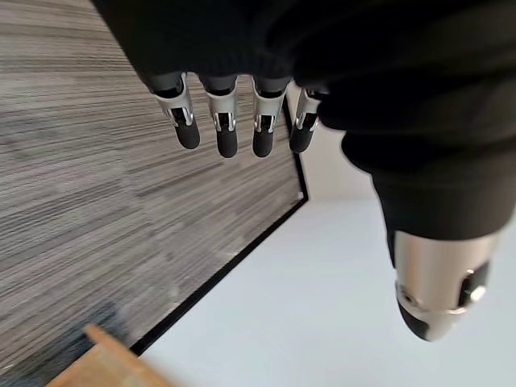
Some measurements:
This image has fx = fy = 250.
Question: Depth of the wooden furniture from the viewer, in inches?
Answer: Approximately 18.6 inches

